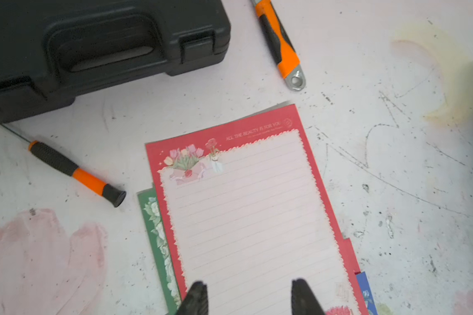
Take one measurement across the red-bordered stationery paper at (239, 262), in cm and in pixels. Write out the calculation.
Actual size ≈ 17.0 cm
Edge pixels: (177, 280), (342, 235)
Apparent size = sqrt((342 - 177)^2 + (280 - 235)^2) = 171 px
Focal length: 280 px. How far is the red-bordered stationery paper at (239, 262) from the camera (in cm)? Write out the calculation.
Distance from the camera = focal length * actual size / apparent size = 280 * 17.0 / 171 = 27.8 cm
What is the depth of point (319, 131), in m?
0.332
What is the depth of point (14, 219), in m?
0.245
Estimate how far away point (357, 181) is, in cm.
32.5
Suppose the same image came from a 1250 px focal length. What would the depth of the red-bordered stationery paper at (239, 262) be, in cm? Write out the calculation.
Distance from the camera = focal length * actual size / apparent size = 1250 * 17.0 / 171 = 124.3 cm
